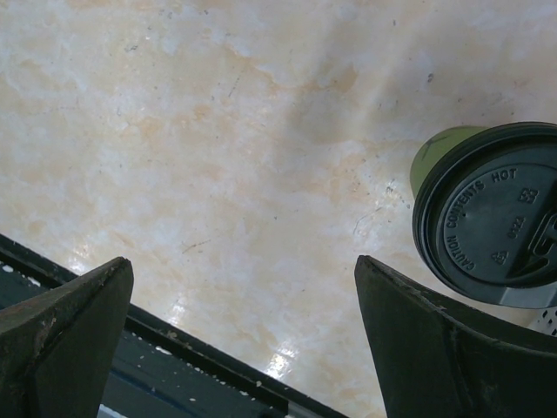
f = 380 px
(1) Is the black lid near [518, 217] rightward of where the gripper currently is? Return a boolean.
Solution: True
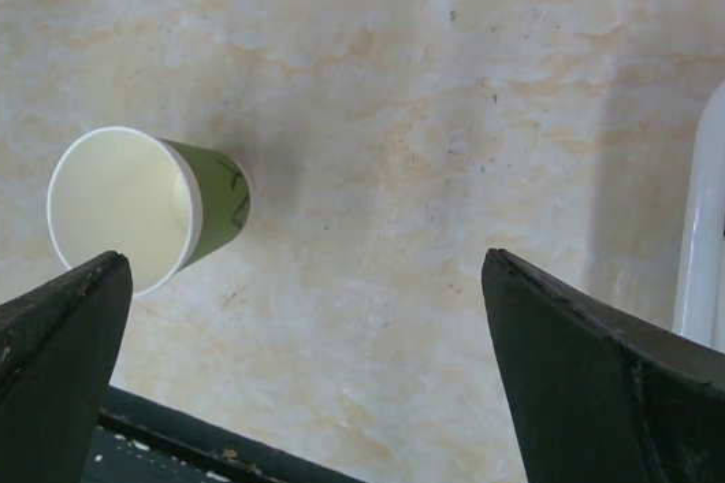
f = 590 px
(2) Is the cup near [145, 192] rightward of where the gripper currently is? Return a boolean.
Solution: False
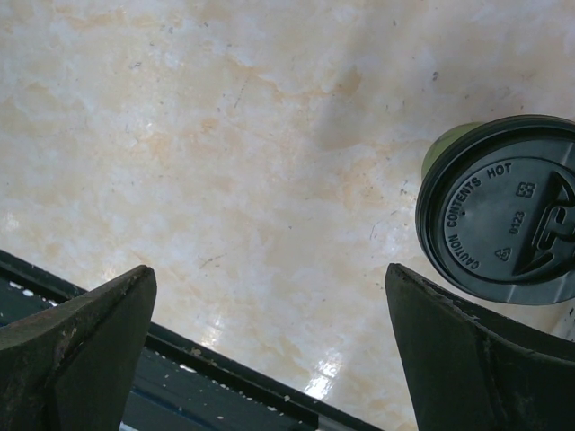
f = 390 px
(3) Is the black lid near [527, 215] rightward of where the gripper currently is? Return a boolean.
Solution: True
